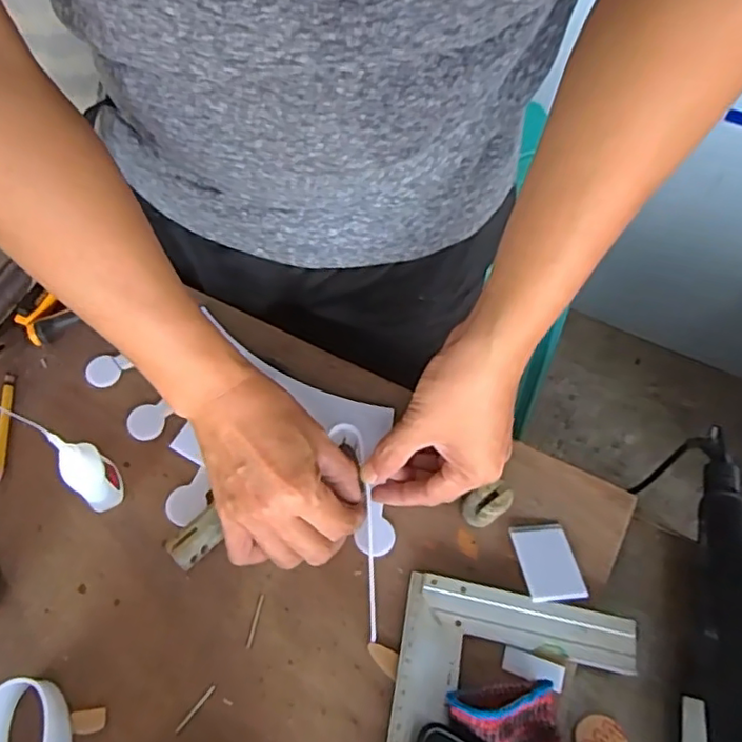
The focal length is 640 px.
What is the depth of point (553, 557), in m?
0.46
